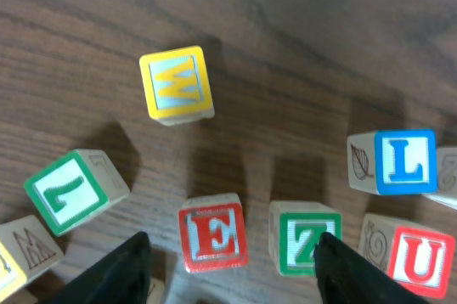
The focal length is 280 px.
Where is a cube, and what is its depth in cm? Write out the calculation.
Location: (212, 227)
Endpoints: (181, 236), (244, 228)
Span in the image = sqrt((244 - 181)^2 + (236 - 228)^2) = 64 px
Actual span: about 2.9 cm
Distance = focal length * actual span / span in the image = 280 * 2.9 / 64 = 12.7 cm
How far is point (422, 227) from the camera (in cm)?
13.7
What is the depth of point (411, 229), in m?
0.130
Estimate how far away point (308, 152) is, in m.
0.160
